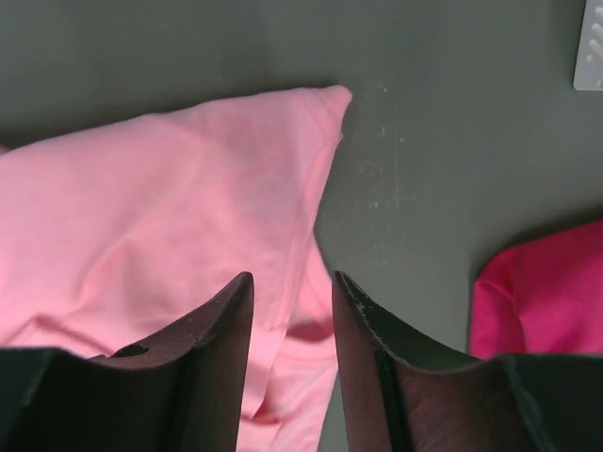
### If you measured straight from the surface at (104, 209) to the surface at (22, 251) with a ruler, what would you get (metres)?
approx 0.05 m

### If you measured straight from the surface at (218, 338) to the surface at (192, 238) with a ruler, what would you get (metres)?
approx 0.11 m

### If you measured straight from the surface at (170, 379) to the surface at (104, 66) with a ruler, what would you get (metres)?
approx 0.16 m

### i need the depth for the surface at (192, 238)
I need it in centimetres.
Roughly 19 cm from the viewpoint.

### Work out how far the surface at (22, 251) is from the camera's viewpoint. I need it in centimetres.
Its depth is about 19 cm.

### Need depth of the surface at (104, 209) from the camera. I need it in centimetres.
That's 18 cm.

